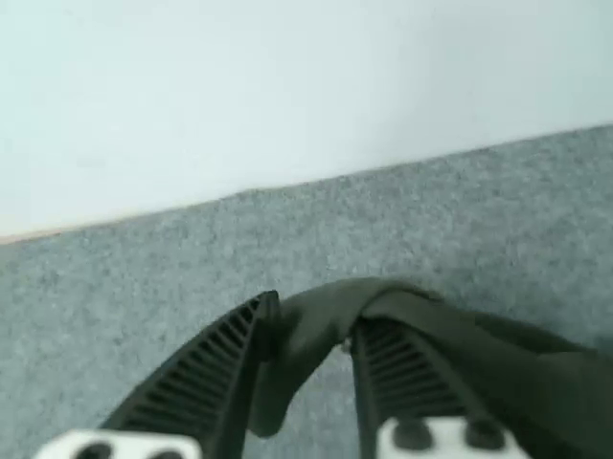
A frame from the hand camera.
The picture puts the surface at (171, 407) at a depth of 0.09m.
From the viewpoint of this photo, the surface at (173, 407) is 0.09m away.
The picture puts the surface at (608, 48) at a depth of 0.28m.
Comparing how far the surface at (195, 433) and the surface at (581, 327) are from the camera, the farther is the surface at (581, 327).
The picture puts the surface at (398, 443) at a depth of 0.07m.
